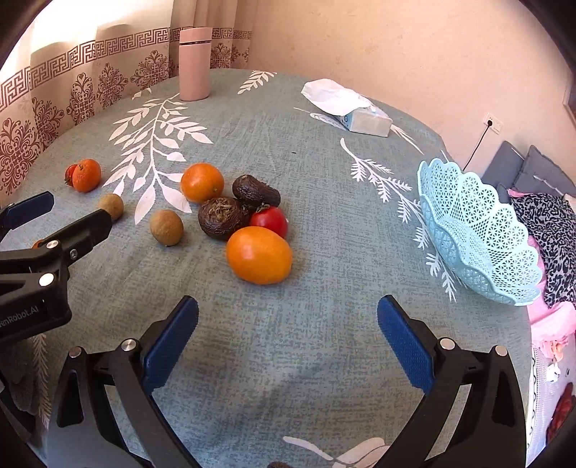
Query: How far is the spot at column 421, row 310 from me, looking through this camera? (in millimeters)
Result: about 153 millimeters
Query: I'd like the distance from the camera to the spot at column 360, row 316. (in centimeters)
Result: about 14.4 centimeters
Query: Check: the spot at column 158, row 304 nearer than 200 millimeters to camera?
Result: yes
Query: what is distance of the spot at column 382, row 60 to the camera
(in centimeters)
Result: about 79.9 centimeters
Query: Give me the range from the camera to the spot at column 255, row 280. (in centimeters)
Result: about 13.9 centimeters
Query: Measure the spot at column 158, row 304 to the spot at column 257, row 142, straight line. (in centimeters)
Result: about 22.9 centimeters
